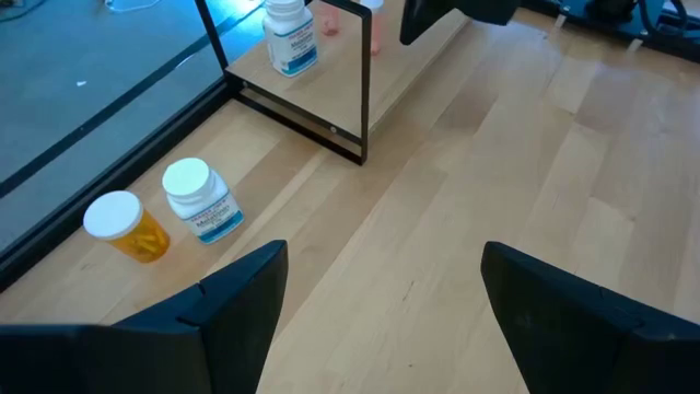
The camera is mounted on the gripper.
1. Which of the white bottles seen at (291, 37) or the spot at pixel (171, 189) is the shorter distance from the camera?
the spot at pixel (171, 189)
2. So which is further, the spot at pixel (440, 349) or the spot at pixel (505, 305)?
the spot at pixel (440, 349)
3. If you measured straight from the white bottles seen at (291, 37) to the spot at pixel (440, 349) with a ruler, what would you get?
33.9 cm
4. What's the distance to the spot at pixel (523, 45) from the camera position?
51.2 cm
